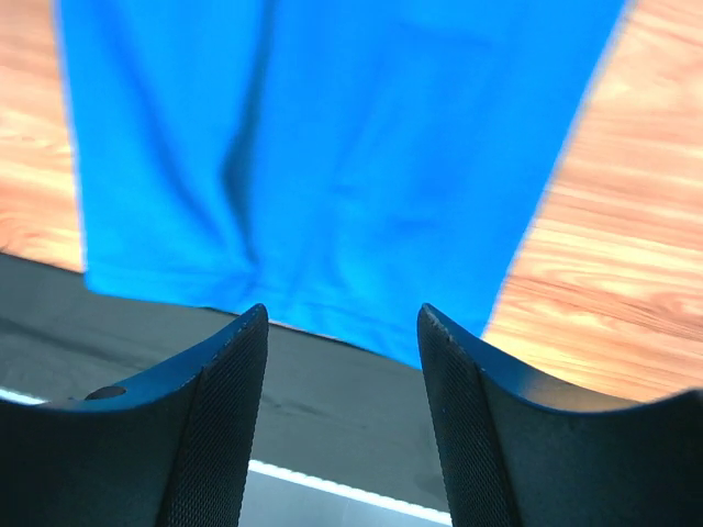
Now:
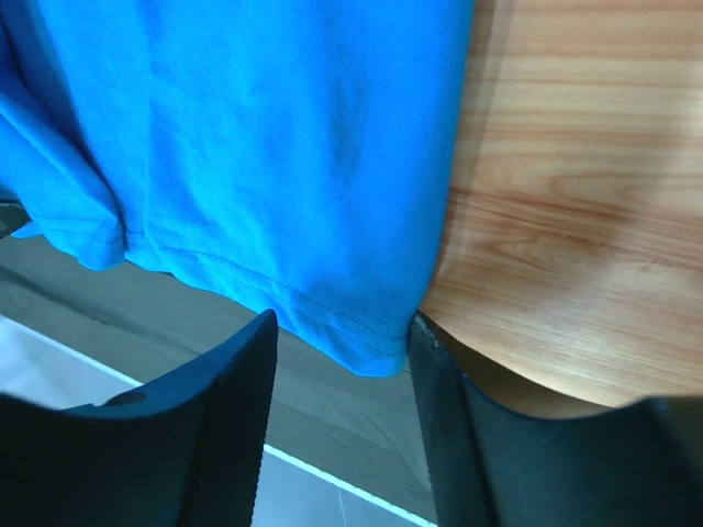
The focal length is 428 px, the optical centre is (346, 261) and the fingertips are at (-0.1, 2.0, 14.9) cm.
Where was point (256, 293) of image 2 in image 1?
[363, 332]
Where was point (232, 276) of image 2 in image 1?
[344, 321]
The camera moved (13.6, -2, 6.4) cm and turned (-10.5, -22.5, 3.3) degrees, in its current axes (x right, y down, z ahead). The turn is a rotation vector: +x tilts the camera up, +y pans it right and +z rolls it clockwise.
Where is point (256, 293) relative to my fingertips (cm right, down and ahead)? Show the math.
In image 1: (363, 332)
Lens distortion: small
Corrected for the turn = (363, 332) rotated by (10.5, 22.5, -3.3) degrees = (545, 249)
Disparity in x = 545 − 256 = 289 px
Pixels from centre = 545 − 346 = 199 px
Depth = (focal length × move right − pixels from centre × move ahead) ÷ disparity = (428 × 13.6 − 199 × 6.4) ÷ 289 = (5820.8 − 1273.6) ÷ 289 = 4547.2 ÷ 289 = 15.7 cm
Right of the camera = (x − centre x) × depth ÷ focal length = (256 − 346) × 15.7 ÷ 428 = -3.3 cm
Down from the camera = (y − centre y) × depth ÷ focal length = (293 − 261) × 15.7 ÷ 428 = 1.2 cm
Offset = (right, down, depth) − fingertips = (-3.3, 1.2, 15.7) − (-0.1, 2.0, 14.9) = (-3.2, -0.8, 0.8) cm
Would closing now pinch that exact spot? maybe
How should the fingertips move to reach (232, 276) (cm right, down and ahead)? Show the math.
In image 1: (344, 321)
Lens distortion: small
Corrected for the turn = (344, 321) rotated by (10.5, 22.5, -3.3) degrees = (522, 238)
Disparity in x = 522 − 232 = 290 px
Pixels from centre = 522 − 346 = 176 px
Depth = (focal length × move right − pixels from centre × move ahead) ÷ disparity = (428 × 13.6 − 176 × 6.4) ÷ 290 = (5820.8 − 1126.4) ÷ 290 = 4694.4 ÷ 290 = 16.2 cm
Right of the camera = (x − centre x) × depth ÷ focal length = (232 − 346) × 16.2 ÷ 428 = -4.3 cm
Down from the camera = (y − centre y) × depth ÷ focal length = (276 − 261) × 16.2 ÷ 428 = 0.6 cm
Offset = (right, down, depth) − fingertips = (-4.3, 0.6, 16.2) − (-0.1, 2.0, 14.9) = (-4.2, -1.4, 1.3) cm
Would closing now pinch that exact spot? no
